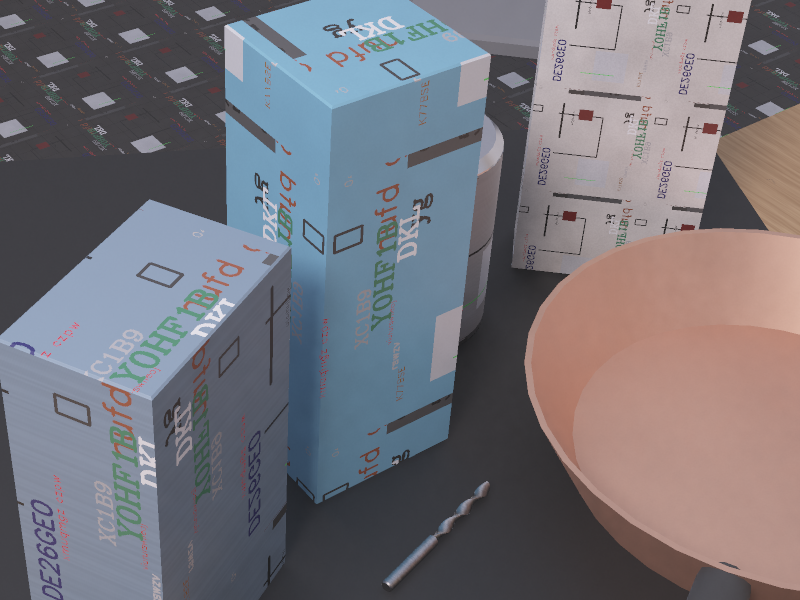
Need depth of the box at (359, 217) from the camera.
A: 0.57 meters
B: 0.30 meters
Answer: A
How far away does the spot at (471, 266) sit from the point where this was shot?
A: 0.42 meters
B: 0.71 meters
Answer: B
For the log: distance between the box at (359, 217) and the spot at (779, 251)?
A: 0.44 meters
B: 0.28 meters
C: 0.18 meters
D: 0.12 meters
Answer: B
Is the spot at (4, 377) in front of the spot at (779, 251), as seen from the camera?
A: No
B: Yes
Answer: B
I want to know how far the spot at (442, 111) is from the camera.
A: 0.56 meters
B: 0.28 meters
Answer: A
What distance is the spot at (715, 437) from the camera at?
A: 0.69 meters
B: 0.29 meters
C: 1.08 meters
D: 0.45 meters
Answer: A
